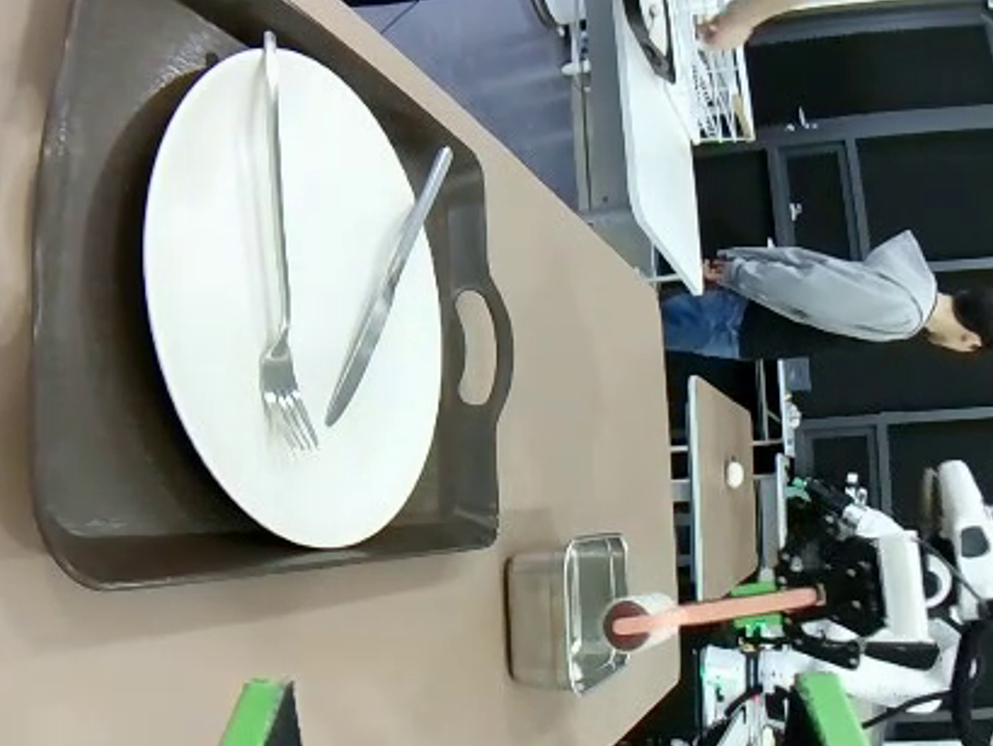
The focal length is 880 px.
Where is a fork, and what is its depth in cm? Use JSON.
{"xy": [277, 224], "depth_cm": 41.0}
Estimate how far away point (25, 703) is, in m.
0.274
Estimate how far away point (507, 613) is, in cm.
69.2
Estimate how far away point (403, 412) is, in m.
0.517
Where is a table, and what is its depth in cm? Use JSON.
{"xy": [6, 686], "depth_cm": 26.7}
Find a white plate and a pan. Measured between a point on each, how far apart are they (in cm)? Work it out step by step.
White plate: at (199, 272), depth ≈ 36.1 cm
Pan: at (548, 618), depth ≈ 66.3 cm
Offset across the image ≈ 25.8 cm
Depth offset = 66.3 − 36.1 = 30.2 cm
Total distance = √(offset across the image² + depth offset²) = √(25.8² + 30.2²) = 39.7 cm
